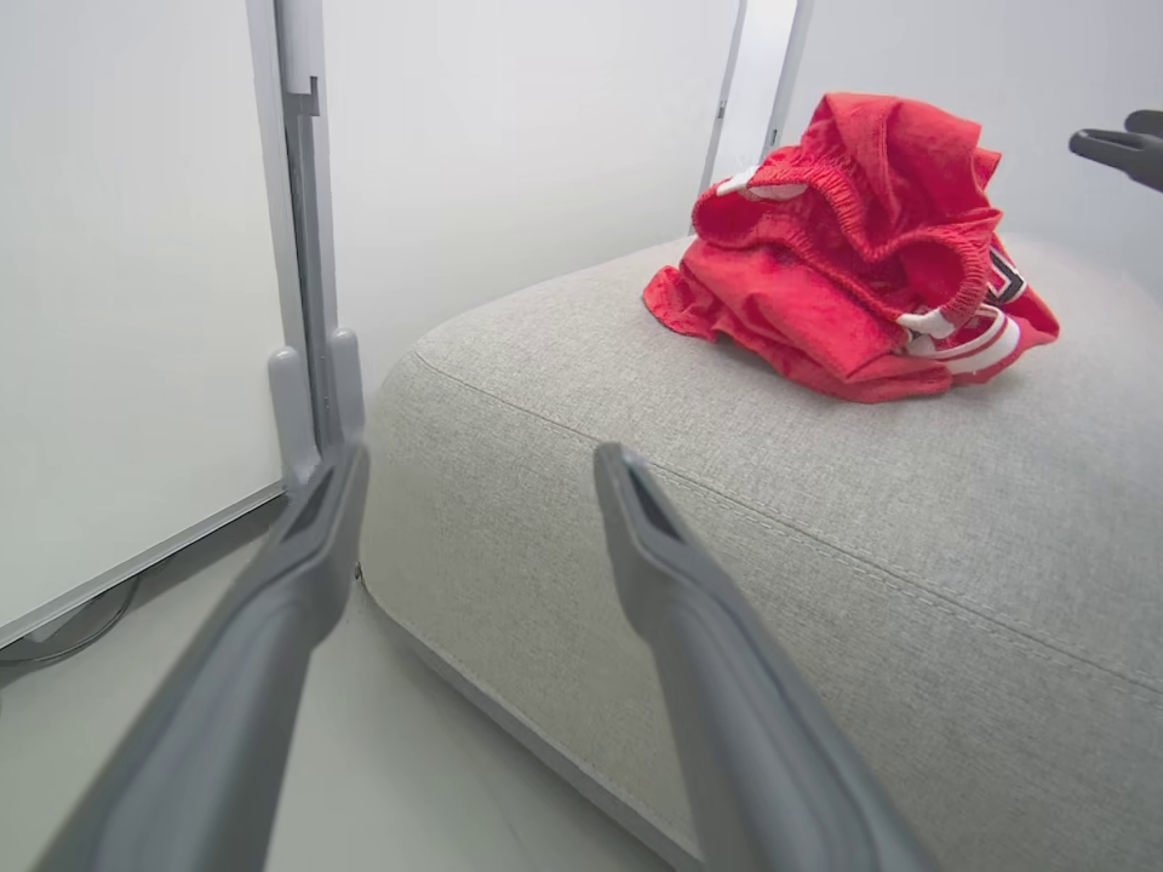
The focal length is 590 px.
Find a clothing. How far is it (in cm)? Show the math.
Position in the image: (848, 270)
Endpoints: (818, 390), (937, 109)
Size in the image = sqrt((937 - 818)^2 + (390 - 109)^2) = 305 px
True size ≈ 15.2 cm
Distance from the camera = focal length * true size / size in the image = 590 * 15.2 / 305 = 29.4 cm
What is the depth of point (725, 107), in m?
1.327
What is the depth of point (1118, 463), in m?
0.283
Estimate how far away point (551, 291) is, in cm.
49.7
